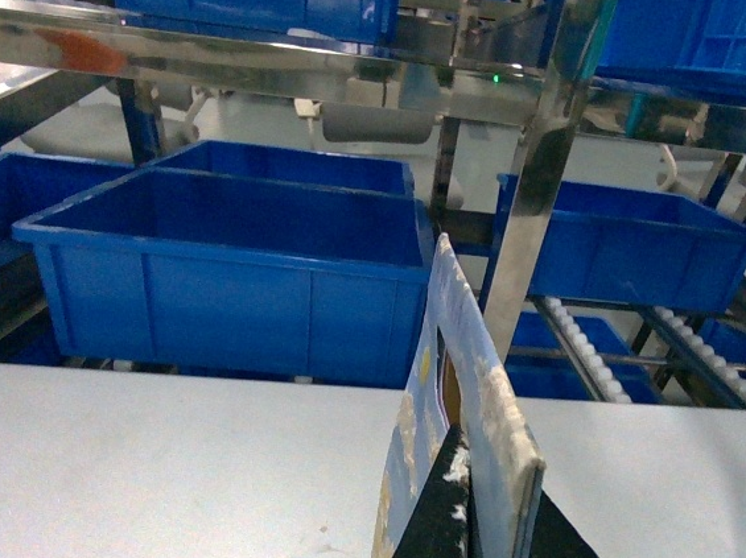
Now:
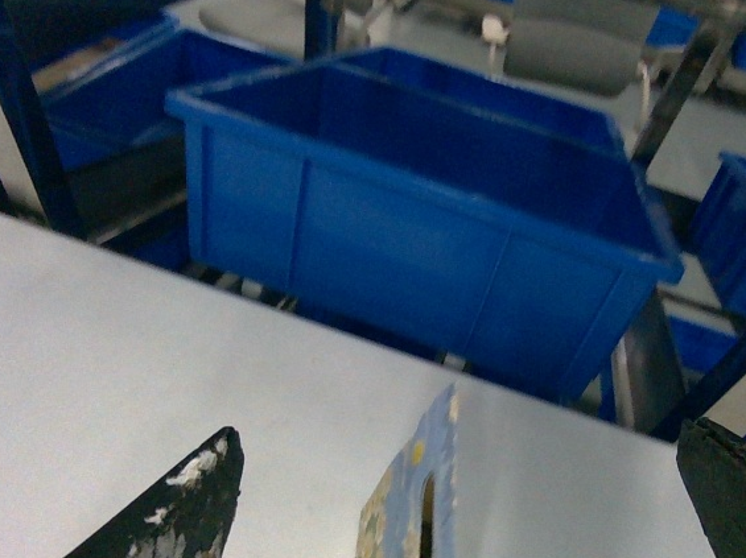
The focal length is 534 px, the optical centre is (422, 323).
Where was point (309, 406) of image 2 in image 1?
[184, 436]
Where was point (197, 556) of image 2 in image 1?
on the gripper
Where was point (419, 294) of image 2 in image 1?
[259, 336]
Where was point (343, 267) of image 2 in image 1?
[194, 329]
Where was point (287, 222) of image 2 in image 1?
[139, 304]
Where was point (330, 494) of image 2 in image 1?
[211, 490]
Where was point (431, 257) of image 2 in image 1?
[259, 305]
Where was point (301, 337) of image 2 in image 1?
[169, 388]
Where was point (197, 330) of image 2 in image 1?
[80, 404]
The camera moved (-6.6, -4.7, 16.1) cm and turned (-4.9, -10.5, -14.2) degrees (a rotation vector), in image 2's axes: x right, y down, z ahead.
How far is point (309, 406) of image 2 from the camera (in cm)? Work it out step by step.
In image 1: (184, 436)
Lens distortion: small
Corrected for the turn = (184, 436) rotated by (4.9, 10.5, 14.2) degrees = (281, 338)
Shift in y = 338 - 406 = -68 px
Pixels from centre = 338 - 323 = 15 px
Depth = (focal length × move down - pixels from centre × move ahead) / shift = (534 × (-4.7) - 15 × 16.1) / (-68) = (-2509.8 - 241.5) / (-68) = -2751.3 / (-68) = 40.5 cm
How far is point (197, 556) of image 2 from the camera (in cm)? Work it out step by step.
In image 1: it moves with the camera, so can't triangulate
Estimated depth ≈ 8.1 cm
